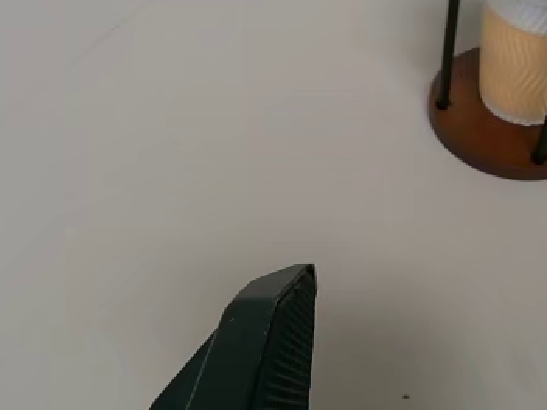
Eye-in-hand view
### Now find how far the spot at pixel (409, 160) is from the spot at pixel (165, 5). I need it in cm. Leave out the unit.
20.3

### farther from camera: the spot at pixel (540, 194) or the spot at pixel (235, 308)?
spot at pixel (540, 194)

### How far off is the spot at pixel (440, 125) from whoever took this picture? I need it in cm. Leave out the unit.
32.1

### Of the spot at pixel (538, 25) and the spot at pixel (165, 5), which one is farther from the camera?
spot at pixel (165, 5)

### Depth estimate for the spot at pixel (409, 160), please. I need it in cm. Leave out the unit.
31.7

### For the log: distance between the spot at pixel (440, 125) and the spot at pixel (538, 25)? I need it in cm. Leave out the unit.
7.8

